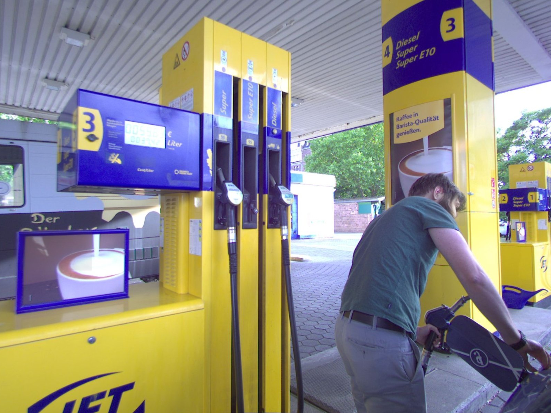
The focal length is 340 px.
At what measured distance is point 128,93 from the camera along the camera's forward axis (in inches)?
48.5

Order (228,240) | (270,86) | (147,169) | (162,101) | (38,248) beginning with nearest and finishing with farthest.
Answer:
(147,169), (162,101), (270,86), (38,248), (228,240)

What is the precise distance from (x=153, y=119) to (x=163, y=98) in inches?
6.1

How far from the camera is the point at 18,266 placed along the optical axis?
4.23 meters

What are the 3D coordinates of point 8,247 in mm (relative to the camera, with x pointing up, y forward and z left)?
(-493, 4156, 3295)

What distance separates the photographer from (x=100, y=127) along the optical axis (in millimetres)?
1361

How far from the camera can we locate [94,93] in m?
1.33

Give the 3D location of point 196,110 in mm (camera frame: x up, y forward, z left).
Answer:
(372, 1376, 319)

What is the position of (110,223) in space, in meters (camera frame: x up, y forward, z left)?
(-0.24, 4.88, 2.37)

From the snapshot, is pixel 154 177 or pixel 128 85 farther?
pixel 154 177

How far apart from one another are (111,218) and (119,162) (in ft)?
13.6

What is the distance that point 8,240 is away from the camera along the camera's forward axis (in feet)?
13.7

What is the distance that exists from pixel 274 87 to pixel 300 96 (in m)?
0.29

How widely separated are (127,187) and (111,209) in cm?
384

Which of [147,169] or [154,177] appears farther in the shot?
[154,177]

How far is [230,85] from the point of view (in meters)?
1.77

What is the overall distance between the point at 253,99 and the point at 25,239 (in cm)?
410

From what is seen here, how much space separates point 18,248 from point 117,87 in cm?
414

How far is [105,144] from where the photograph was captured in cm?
119

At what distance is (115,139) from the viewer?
4.51 feet

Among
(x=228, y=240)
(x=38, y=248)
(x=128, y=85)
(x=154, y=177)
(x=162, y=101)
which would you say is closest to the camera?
(x=128, y=85)

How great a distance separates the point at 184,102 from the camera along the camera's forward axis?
1.41 metres

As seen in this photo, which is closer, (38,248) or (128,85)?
(128,85)
